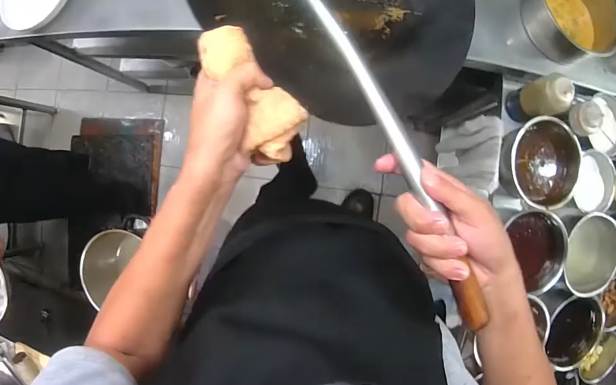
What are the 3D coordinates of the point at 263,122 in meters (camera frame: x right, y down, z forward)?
(-0.039, -0.063, 0.356)

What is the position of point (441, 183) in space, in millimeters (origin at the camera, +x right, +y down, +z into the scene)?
(116, -7, 337)

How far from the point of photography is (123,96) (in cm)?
165.6

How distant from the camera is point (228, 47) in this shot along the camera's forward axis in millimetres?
364

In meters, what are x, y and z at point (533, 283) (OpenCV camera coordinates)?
(0.452, 0.180, 0.696)

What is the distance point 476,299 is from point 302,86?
32.3 cm

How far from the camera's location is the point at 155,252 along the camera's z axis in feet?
1.15

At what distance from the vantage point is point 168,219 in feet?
1.14

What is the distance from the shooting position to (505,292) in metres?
0.35

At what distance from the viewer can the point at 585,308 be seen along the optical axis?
0.66m

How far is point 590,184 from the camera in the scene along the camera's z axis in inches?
26.11

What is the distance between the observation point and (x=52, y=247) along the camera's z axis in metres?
1.73

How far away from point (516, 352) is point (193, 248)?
0.34m

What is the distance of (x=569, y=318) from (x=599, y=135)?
1.187ft

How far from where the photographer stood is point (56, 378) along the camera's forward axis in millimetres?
247

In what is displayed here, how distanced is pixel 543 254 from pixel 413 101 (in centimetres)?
42.5
